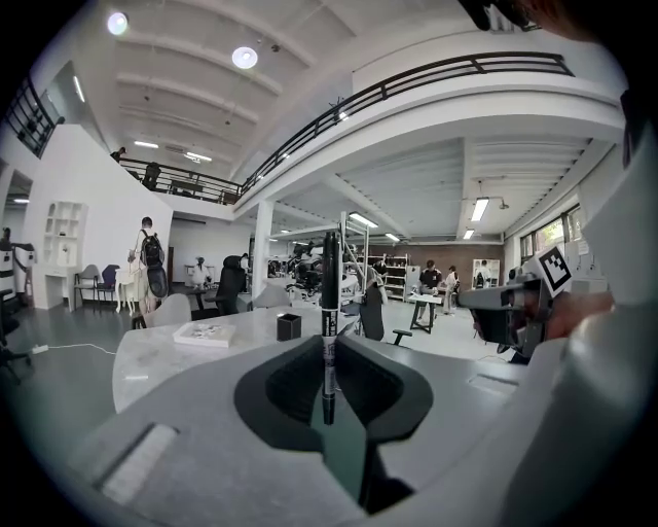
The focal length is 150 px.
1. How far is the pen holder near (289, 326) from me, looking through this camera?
0.7 m
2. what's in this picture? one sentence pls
A fisheye view from a gripper holding a black marker upright over a white table, in a big two-level workspace with chairs, desks and several people.
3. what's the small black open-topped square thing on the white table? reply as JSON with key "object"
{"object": "pen holder"}
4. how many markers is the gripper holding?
just one
